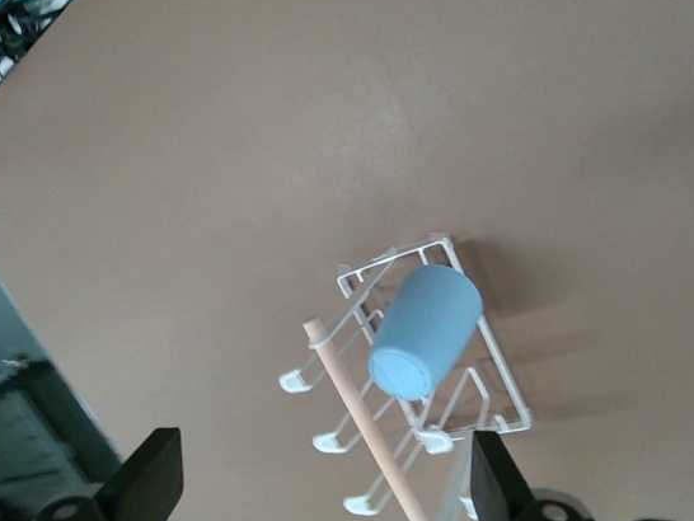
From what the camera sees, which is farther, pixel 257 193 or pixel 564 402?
pixel 257 193

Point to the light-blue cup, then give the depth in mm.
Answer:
(423, 332), 373 mm

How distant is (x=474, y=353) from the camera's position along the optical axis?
0.52m

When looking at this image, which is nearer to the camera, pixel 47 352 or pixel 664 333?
pixel 664 333

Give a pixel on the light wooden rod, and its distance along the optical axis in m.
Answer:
(373,440), 0.386 m

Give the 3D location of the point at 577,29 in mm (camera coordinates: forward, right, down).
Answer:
(380, 179, -179)

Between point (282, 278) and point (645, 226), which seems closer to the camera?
point (645, 226)

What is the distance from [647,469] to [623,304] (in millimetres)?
190

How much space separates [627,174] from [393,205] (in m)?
0.21

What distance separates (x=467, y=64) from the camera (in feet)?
1.38

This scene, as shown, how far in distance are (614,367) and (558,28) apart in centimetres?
31.1

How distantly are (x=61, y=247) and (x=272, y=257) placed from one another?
369mm

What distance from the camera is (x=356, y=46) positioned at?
0.46 metres

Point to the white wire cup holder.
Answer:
(502, 397)

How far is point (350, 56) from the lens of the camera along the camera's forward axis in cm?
46.0

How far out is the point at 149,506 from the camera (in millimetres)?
128

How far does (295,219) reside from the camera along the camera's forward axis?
0.55 m

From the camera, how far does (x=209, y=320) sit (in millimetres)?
670

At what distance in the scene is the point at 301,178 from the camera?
52.9 centimetres

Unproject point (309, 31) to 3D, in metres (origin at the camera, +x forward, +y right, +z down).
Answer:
(0.467, -0.035, -0.215)
